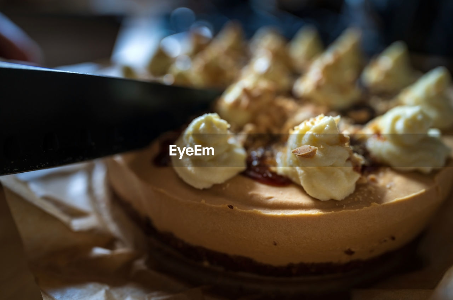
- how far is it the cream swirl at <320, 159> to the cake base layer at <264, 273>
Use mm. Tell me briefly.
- 73 millimetres
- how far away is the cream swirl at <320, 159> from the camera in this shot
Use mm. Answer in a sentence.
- The cream swirl at <320, 159> sits about 218 millimetres away.
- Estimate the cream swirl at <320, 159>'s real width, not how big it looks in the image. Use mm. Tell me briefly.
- Something like 43 millimetres.
